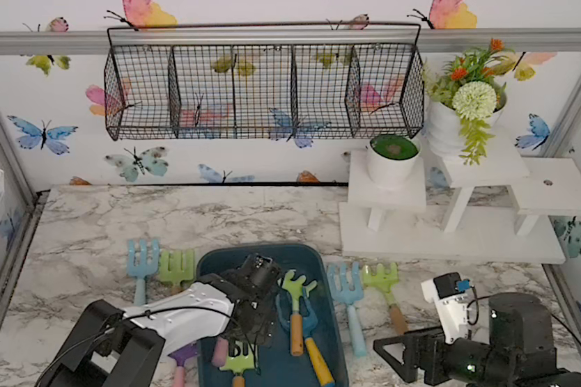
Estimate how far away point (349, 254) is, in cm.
112.3
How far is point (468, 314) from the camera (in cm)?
70.3
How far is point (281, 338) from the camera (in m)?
0.989
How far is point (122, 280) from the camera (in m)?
1.089
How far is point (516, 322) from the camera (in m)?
0.609
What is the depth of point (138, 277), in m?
1.076
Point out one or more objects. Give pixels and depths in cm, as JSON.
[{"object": "teal rake yellow handle", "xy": [325, 374], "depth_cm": 92.7}, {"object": "small white pot", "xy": [391, 159], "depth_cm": 96.5}, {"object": "white tiered plant stand", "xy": [494, 209], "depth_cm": 122.4}]
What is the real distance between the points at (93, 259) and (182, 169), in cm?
30.3
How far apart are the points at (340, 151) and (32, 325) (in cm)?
75.4
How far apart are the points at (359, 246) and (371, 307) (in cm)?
14.3
